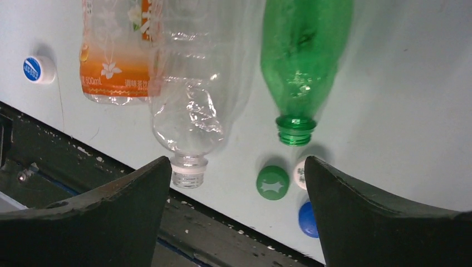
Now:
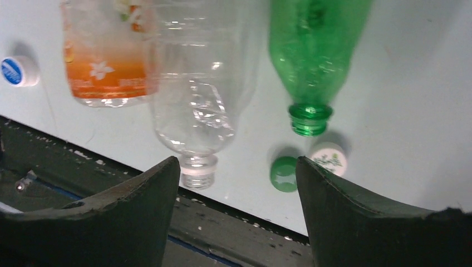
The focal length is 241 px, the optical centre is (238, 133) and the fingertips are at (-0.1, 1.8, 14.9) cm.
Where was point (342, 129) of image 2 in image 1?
[326, 143]
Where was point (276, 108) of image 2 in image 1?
[266, 120]
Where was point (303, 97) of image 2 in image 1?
[289, 109]
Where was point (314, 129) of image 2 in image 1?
[298, 139]
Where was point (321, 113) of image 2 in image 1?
[306, 124]
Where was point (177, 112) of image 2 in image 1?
[174, 113]
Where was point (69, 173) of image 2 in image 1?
[70, 168]
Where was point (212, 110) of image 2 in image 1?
[205, 114]
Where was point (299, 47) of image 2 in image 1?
[287, 63]
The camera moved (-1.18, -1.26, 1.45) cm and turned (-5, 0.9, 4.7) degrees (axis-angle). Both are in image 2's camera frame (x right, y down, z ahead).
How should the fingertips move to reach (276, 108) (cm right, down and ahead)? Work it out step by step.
Same point in image 1: (266, 120)
Lens distortion: small
Corrected for the turn = (266, 120) rotated by (5, -0.9, -4.7) degrees = (260, 97)
Disparity in x = 260 − 276 = -16 px
Pixels from centre = 260 − 238 = 22 px
Depth = (focal length × move right − pixels from centre × move ahead) / disparity = (241 × (-1.18) − 22 × 1.45) / (-16) = (-284.38 − 31.9) / (-16) = -316.28 / (-16) = 19.8 cm
Right of the camera = (x − centre x) × depth / focal length = (276 − 238) × 19.8 / 241 = 3.1 cm
Down from the camera = (y − centre y) × depth / focal length = (108 − 133) × 19.8 / 241 = -2.1 cm
From the fingertips = (right, down, depth) − fingertips = (3.1, -2.1, 19.8) − (-0.1, 1.8, 14.9) = (3.2, -3.9, 4.9) cm
Between the fingers? no
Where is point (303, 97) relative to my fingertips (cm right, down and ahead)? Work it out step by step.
Same point in image 1: (289, 109)
Lens distortion: small
Corrected for the turn = (289, 109) rotated by (5, -0.9, -4.7) degrees = (283, 84)
Disparity in x = 283 − 303 = -20 px
Pixels from centre = 283 − 238 = 45 px
Depth = (focal length × move right − pixels from centre × move ahead) / disparity = (241 × (-1.18) − 45 × 1.45) / (-20) = (-284.38 − 65.25) / (-20) = -349.63 / (-20) = 17.5 cm
Right of the camera = (x − centre x) × depth / focal length = (303 − 238) × 17.5 / 241 = 4.7 cm
Down from the camera = (y − centre y) × depth / focal length = (97 − 133) × 17.5 / 241 = -2.6 cm
From the fingertips = (right, down, depth) − fingertips = (4.7, -2.6, 17.5) − (-0.1, 1.8, 14.9) = (4.8, -4.4, 2.6) cm
Between the fingers? no
